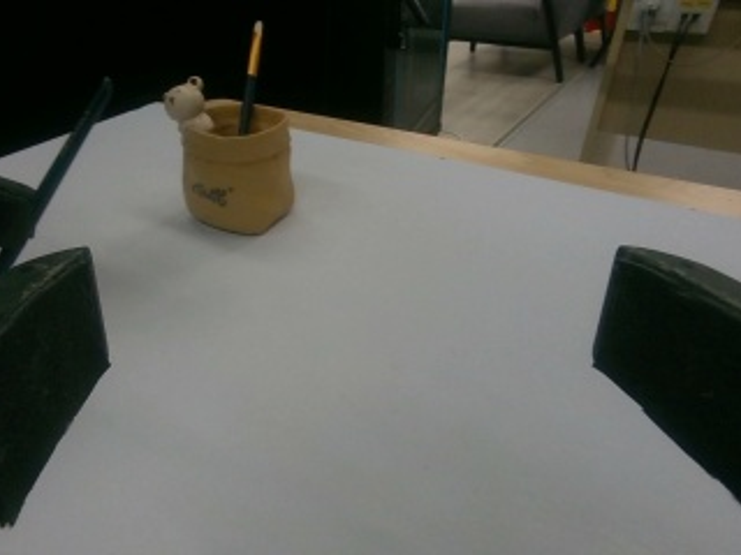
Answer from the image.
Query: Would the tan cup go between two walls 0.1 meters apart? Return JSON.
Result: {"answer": true}
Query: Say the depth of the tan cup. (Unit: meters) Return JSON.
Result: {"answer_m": 0.352}
